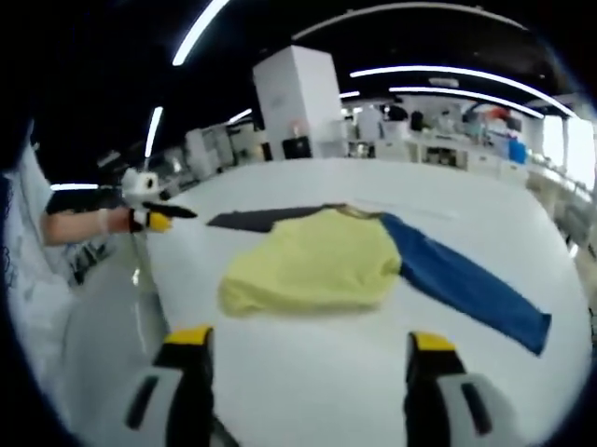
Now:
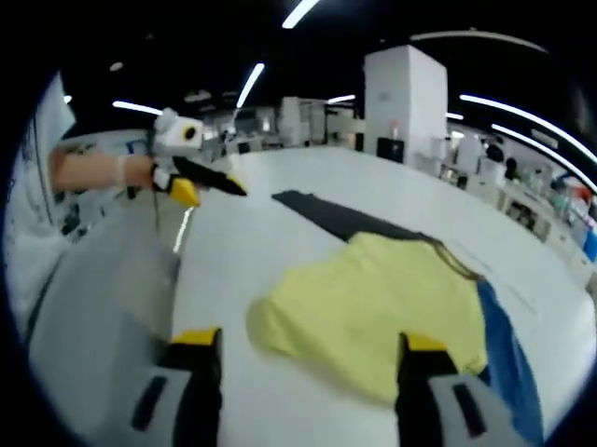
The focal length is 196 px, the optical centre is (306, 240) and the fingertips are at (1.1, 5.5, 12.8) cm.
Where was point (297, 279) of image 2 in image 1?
[240, 262]
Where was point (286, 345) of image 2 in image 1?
[250, 301]
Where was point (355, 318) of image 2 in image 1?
[292, 271]
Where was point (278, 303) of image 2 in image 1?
[232, 277]
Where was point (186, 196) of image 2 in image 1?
[161, 223]
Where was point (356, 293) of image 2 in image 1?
[285, 258]
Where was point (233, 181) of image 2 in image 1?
[186, 209]
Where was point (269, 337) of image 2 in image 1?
[235, 301]
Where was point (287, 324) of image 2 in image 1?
[244, 287]
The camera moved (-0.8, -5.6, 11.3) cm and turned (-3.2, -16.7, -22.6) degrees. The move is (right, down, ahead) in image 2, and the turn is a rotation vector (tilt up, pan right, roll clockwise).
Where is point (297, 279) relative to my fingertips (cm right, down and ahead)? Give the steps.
Same point in image 1: (240, 262)
Lens distortion: small
Corrected for the turn = (240, 262) rotated by (3.2, 16.7, 22.6) degrees = (297, 236)
Disparity in y = 236 − 279 = -43 px
Pixels from centre = 236 − 240 = -4 px
Depth = (focal length × move down − pixels from centre × move ahead) / disparity = (196 × (-5.6) − (-4) × 11.3) / (-43) = (-1097.6 − (-45.2)) / (-43) = -1052.4 / (-43) = 24.5 cm
Right of the camera = (x − centre x) × depth / focal length = (297 − 306) × 24.5 / 196 = -1.1 cm
Down from the camera = (y − centre y) × depth / focal length = (279 − 240) × 24.5 / 196 = 4.9 cm
From the fingertips = (right, down, depth) − fingertips = (-1.1, 4.9, 24.5) − (1.1, 5.5, 12.8) = (-2.2, -0.6, 11.7) cm
If I closed now, would that point be between the fingertips? no
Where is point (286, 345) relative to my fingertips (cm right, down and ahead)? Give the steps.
Same point in image 1: (250, 301)
Lens distortion: too large to triangulate
Estimated depth ≈ 18.7 cm
Right of the camera ≈ -2.1 cm
Down from the camera ≈ 11.1 cm
From the fingertips = (right, down, depth) − fingertips = (-2.1, 11.1, 18.7) − (1.1, 5.5, 12.8) = (-3.2, 5.6, 5.9) cm
If I closed now, would that point be between the fingertips? no
